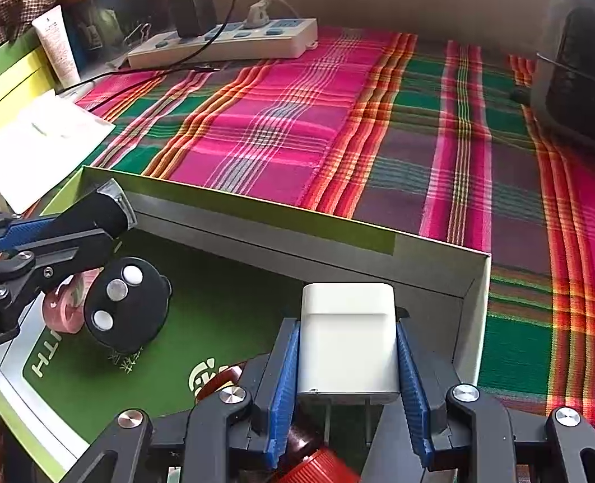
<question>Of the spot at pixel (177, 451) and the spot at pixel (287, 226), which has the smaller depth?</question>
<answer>spot at pixel (177, 451)</answer>
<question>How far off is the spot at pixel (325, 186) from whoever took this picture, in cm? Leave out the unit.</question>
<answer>20.1</answer>
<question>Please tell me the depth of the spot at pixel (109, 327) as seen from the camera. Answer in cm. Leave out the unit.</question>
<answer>14.0</answer>
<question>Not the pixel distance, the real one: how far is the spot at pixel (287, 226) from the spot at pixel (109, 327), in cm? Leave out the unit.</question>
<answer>9.6</answer>
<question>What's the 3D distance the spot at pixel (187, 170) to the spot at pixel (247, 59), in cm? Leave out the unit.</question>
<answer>19.2</answer>
